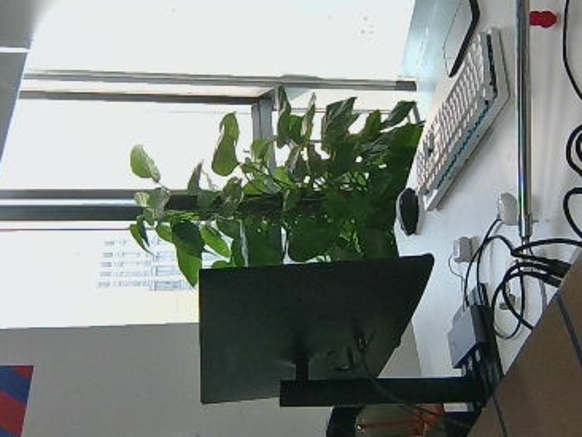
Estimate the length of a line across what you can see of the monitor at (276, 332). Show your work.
Physical size ≈ 31.6 cm
Edge pixels: (198, 337), (409, 324)
Apparent size = √((409 - 198)² + (337 - 324)²) = 211 px
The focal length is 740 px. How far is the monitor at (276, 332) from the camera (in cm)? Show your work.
Depth = focal length × physical size / apparent size = 740 × 31.6 / 211 = 110.8 cm
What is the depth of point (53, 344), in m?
2.60
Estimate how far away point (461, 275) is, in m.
1.30
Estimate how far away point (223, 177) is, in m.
3.15
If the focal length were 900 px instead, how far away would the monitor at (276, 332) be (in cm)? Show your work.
Depth = focal length × physical size / apparent size = 900 × 31.6 / 211 = 134.8 cm
